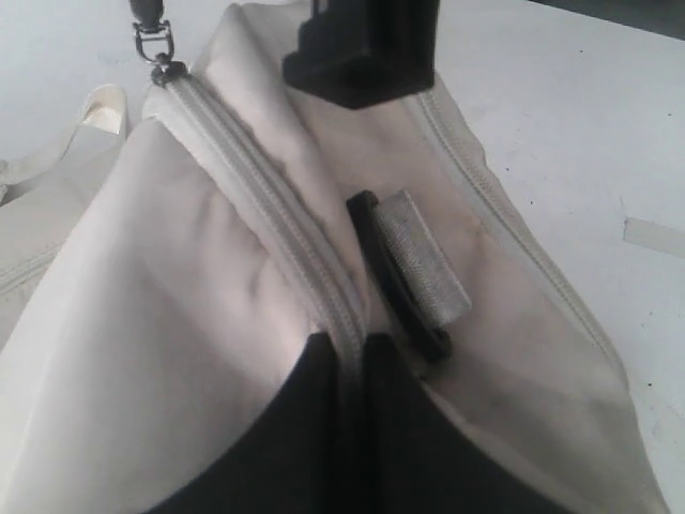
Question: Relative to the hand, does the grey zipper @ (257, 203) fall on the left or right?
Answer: left

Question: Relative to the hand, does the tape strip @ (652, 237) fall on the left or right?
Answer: right

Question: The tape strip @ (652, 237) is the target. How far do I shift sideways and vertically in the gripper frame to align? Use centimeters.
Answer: 20.1 right and 5.2 down

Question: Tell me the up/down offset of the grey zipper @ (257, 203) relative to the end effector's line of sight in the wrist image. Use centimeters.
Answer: 3.3 up

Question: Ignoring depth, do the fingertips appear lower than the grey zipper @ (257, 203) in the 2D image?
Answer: Yes.

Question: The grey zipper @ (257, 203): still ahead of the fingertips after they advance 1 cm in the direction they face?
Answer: Yes.

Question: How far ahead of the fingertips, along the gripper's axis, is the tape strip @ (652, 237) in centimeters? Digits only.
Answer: 22.3

